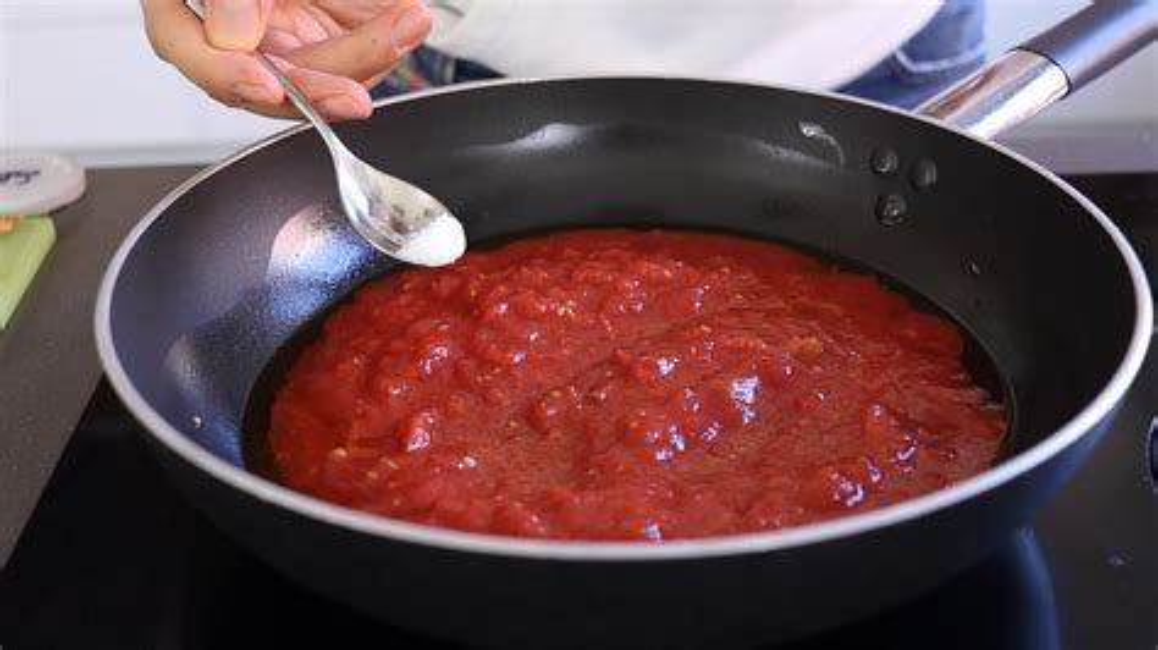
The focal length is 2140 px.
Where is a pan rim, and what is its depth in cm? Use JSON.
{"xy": [587, 546], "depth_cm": 55.2}
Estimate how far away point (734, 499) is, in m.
0.646
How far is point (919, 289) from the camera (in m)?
0.786
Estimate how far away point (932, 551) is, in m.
0.579
